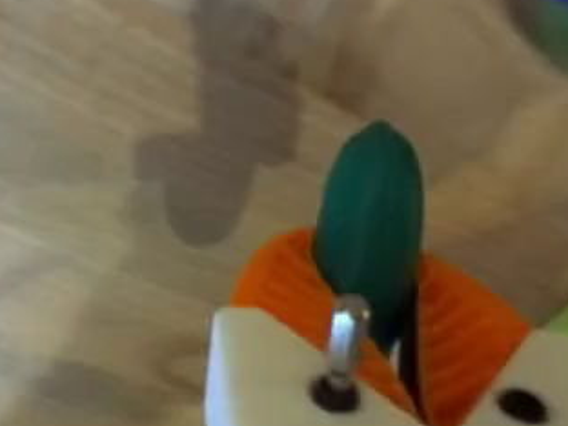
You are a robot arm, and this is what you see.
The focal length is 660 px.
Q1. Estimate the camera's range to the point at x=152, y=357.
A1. Approximately 275 mm.

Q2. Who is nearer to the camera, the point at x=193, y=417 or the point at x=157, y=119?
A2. The point at x=157, y=119.

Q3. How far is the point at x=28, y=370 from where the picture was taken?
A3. Approximately 262 mm.

